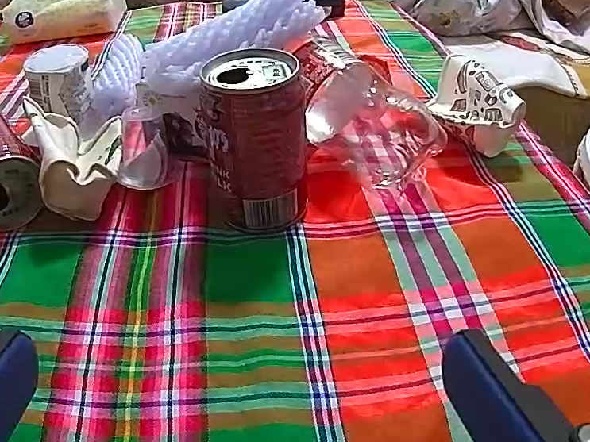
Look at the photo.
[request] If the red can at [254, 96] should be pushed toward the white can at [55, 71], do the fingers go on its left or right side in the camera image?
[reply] Right
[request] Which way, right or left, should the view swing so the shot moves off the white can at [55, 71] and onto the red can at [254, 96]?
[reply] Right
